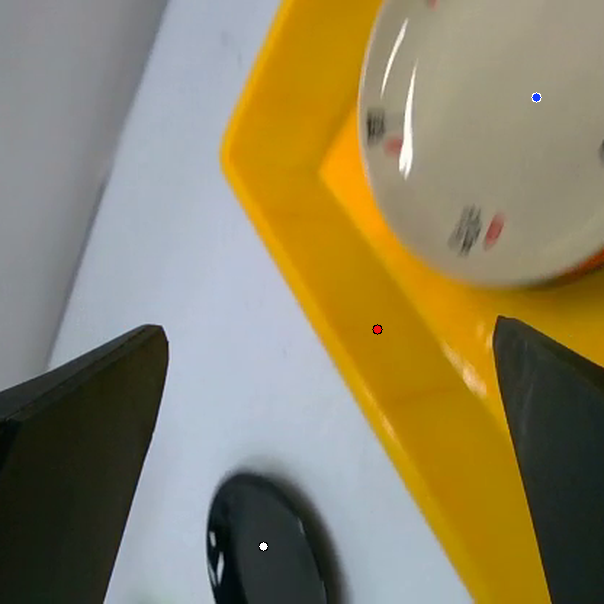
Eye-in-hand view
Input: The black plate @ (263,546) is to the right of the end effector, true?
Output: no
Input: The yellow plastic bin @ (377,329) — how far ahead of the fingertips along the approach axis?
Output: Roughly 7.1 centimeters.
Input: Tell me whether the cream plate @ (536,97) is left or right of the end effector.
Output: Right for the cream plate @ (536,97).
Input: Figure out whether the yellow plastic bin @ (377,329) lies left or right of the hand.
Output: Easy: right.
